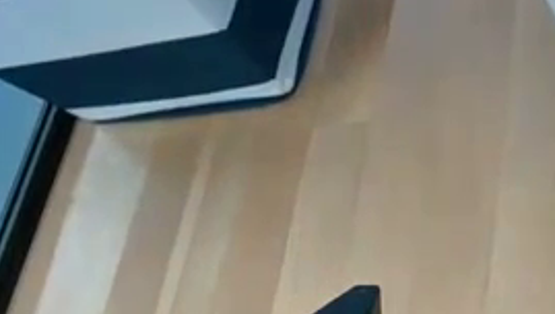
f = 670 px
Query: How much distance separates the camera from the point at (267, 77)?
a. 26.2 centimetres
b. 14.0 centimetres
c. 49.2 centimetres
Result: c. 49.2 centimetres
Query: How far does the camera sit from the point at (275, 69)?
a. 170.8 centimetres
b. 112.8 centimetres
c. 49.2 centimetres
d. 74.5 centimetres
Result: c. 49.2 centimetres
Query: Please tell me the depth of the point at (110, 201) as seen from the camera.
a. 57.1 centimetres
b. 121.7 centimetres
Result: a. 57.1 centimetres
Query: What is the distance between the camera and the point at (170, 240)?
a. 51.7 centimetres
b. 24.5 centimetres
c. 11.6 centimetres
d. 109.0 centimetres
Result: a. 51.7 centimetres
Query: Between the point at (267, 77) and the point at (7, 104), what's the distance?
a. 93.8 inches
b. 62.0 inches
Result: a. 93.8 inches
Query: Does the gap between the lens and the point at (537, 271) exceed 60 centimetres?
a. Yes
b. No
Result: b. No
